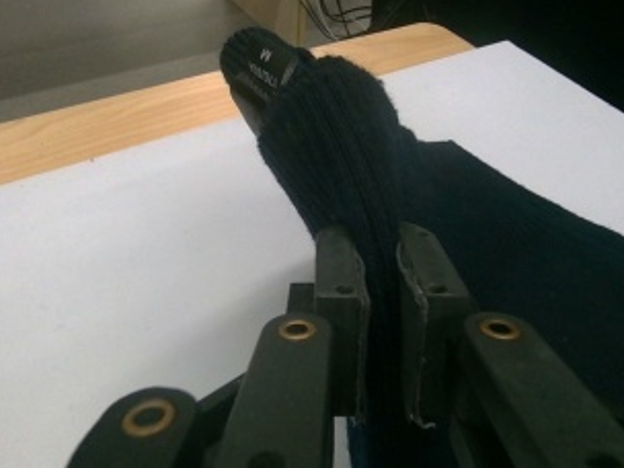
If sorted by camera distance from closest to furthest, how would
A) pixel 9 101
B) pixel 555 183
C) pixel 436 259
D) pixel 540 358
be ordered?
pixel 540 358 → pixel 436 259 → pixel 555 183 → pixel 9 101

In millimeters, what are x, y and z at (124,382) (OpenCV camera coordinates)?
(-83, 66, 198)

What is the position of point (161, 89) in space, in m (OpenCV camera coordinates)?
(-0.128, -0.123, 0.380)

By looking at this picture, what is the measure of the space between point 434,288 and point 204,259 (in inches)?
7.17

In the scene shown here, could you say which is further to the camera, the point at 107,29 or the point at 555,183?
the point at 107,29

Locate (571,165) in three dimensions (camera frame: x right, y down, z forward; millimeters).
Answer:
(189, -50, 316)

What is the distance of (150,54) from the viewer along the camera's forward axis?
1.539 metres

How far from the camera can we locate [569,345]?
20.4 cm

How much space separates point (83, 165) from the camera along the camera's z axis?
0.284 m

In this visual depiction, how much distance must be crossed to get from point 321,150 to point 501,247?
164 millimetres

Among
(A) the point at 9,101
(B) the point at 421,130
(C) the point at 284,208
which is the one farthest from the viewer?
(A) the point at 9,101

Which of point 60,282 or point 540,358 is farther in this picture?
point 60,282

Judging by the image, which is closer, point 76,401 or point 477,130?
point 76,401

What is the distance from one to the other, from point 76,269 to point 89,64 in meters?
1.496

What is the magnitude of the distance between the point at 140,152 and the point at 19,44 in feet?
5.318

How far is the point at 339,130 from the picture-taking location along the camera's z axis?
106mm

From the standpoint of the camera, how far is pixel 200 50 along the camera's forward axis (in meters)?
1.582

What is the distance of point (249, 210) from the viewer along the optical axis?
0.269 metres

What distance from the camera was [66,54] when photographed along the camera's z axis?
1.509m

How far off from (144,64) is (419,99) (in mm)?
1387

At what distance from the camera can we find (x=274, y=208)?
271 mm

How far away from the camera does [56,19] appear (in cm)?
165.2
